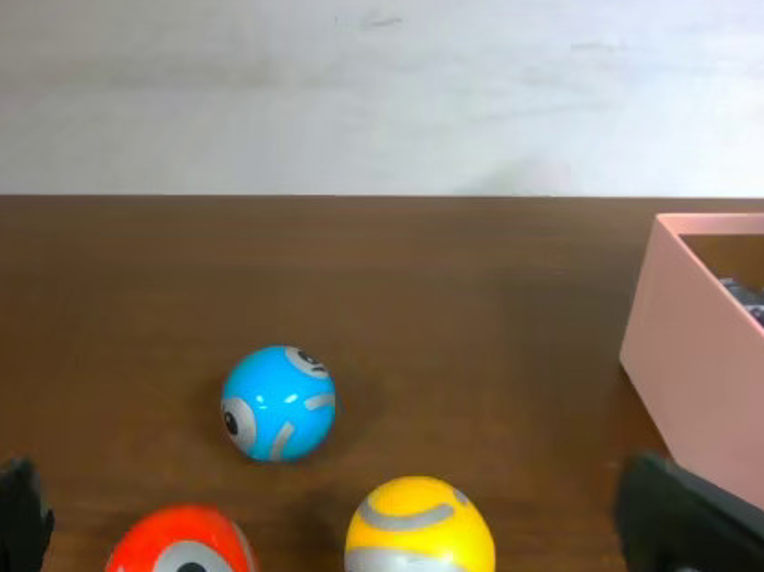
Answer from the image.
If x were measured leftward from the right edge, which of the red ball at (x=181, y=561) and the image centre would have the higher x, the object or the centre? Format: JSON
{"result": "the object"}
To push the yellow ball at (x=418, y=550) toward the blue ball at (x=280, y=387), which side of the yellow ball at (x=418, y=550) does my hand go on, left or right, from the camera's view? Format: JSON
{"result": "right"}
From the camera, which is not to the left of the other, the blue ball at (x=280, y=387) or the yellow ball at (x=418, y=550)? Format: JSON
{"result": "the yellow ball"}
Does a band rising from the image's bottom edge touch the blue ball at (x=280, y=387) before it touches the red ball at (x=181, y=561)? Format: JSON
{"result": "no"}
